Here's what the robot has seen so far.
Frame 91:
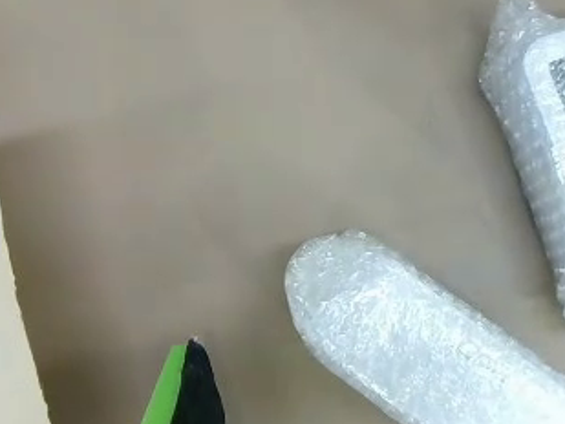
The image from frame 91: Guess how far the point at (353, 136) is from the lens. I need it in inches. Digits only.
13.7
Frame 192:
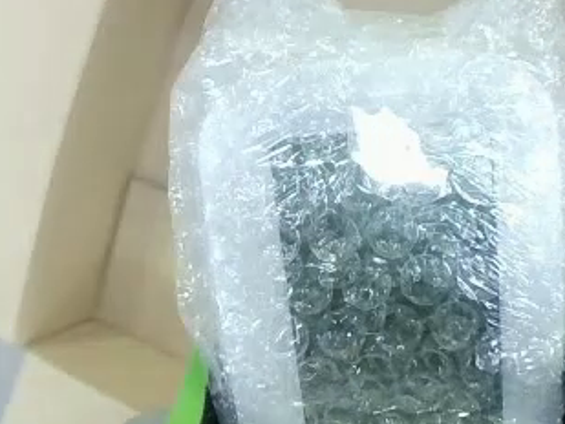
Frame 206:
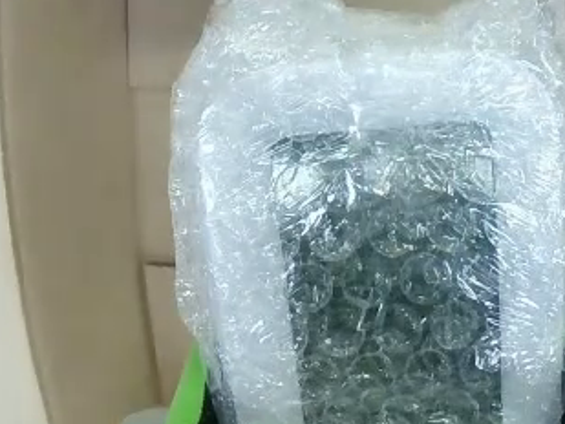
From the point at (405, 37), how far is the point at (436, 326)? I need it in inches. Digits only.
2.1
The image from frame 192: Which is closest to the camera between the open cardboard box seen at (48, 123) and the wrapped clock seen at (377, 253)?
wrapped clock
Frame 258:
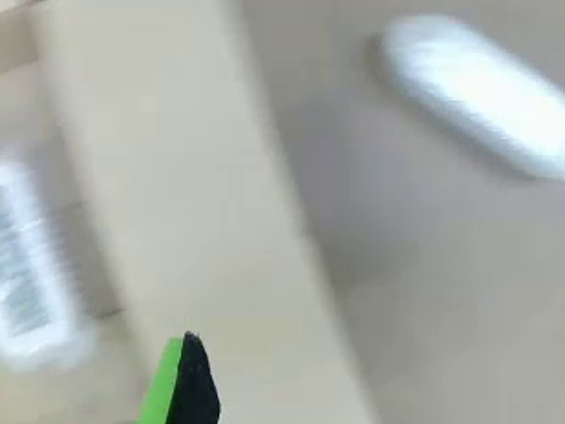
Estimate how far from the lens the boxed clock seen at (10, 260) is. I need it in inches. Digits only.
18.5
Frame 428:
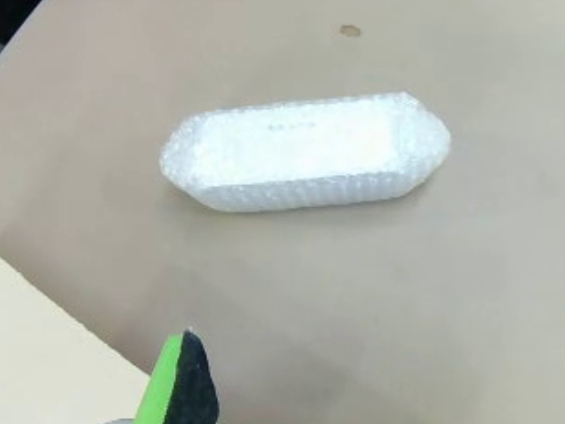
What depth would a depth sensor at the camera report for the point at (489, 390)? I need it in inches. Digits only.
17.0
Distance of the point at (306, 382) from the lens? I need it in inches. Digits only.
17.6
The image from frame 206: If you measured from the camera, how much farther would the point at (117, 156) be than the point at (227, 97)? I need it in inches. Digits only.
9.0
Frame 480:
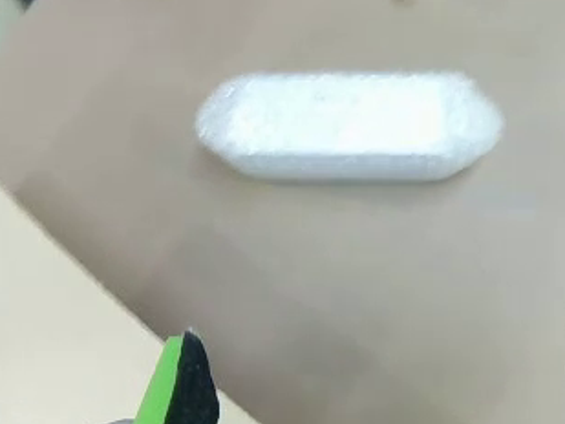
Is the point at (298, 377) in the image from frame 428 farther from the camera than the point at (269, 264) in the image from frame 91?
Yes.
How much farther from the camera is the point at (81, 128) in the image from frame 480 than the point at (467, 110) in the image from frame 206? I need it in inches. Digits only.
14.7
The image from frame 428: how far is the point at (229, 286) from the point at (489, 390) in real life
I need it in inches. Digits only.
7.7
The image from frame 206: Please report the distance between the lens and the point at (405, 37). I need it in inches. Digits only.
4.3
